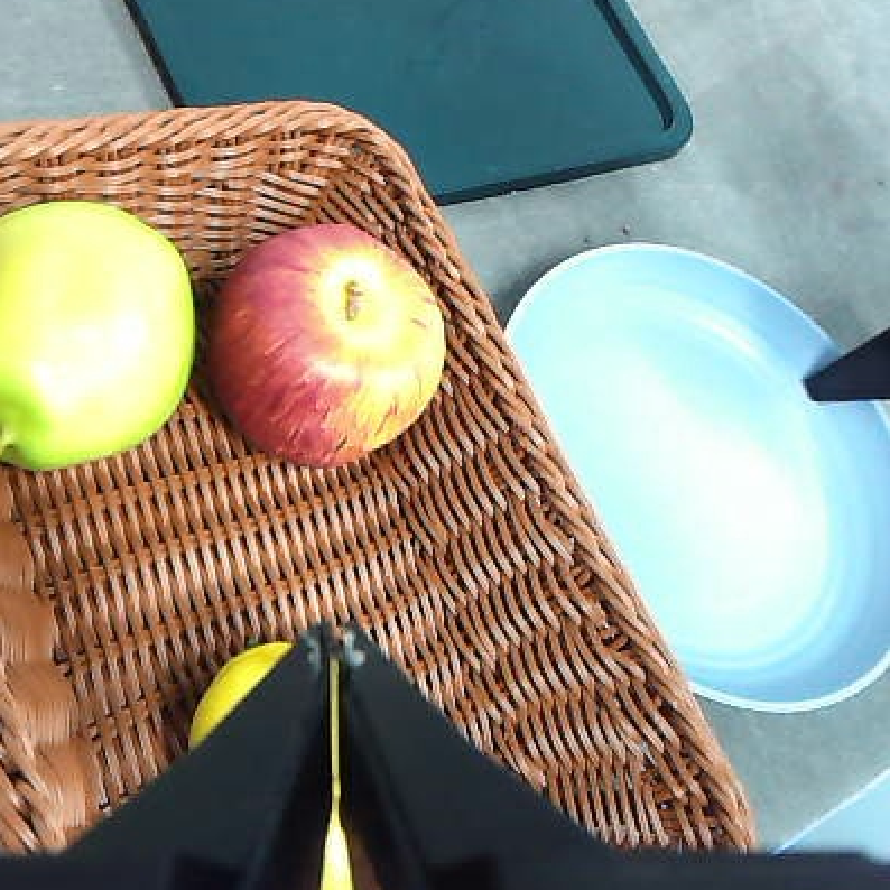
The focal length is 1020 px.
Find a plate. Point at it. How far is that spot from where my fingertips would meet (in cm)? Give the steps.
Where the fingertips would meet: pixel (334, 657), depth ≈ 13.3 cm
Plate: pixel (758, 507), depth ≈ 43.8 cm
Forward = object depth − fingertip depth = 43.8 − 13.3 = 30.5 cm
Right of the fingertips ≈ 18.2 cm
Down from the fingertips ≈ -0.3 cm
Straight-line distance = √(forward² + right² + down²) = √(30.5² + 18.2² + (-0.3)²) = 35.5 cm
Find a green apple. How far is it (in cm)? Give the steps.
Location: (57, 321)
Edges: (20, 209), (101, 456)
Size in the image = √((101 − 20)² + (456 − 209)²) = 260 px
True size ≈ 7.1 cm
Distance = focal length × true size ÷ size in the image = 1020 × 7.1 ÷ 260 = 27.9 cm
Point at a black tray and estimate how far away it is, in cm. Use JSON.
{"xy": [485, 36], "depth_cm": 49.5}
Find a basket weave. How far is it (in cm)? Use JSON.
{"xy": [86, 597], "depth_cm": 30.6}
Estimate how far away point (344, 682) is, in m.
0.11
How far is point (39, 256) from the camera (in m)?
0.27
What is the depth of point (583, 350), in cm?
44.0
